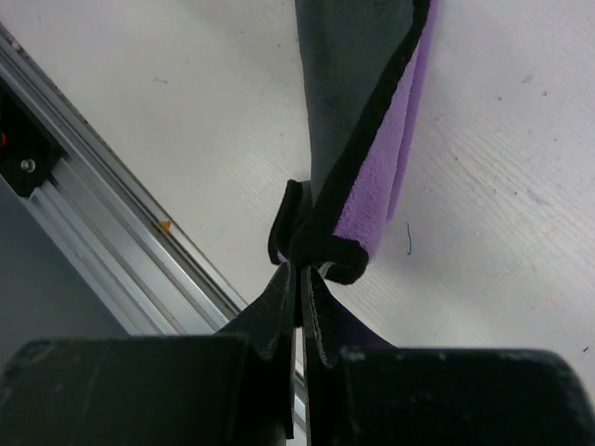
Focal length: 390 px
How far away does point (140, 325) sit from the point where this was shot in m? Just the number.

0.361

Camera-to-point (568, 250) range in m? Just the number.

0.252

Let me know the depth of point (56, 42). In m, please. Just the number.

0.390

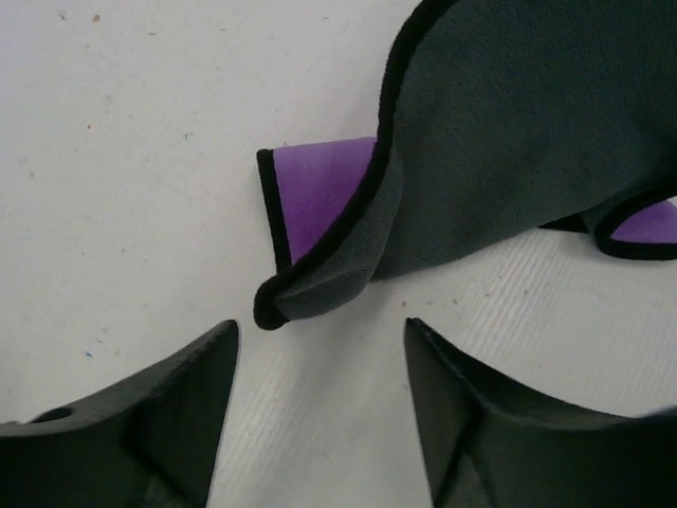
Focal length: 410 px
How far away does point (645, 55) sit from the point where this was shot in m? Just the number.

0.172

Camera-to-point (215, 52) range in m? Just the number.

0.298

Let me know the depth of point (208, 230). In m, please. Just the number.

0.273

